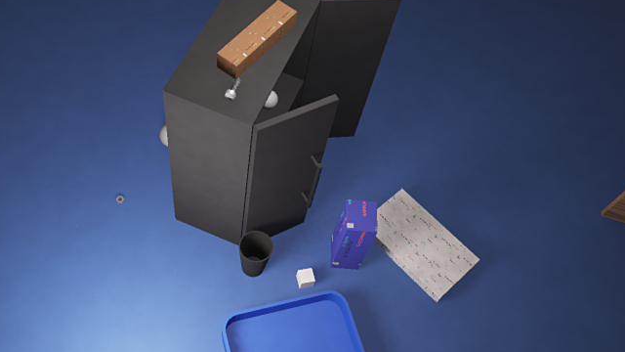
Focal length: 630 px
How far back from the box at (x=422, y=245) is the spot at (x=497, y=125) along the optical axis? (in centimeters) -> 27cm
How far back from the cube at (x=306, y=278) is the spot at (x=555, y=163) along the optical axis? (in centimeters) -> 32cm
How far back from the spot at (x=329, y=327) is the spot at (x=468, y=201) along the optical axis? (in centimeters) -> 23cm
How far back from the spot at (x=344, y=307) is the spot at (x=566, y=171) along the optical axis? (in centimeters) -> 33cm
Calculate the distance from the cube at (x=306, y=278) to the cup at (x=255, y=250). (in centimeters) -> 13cm
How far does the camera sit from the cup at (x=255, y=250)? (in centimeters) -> 145cm
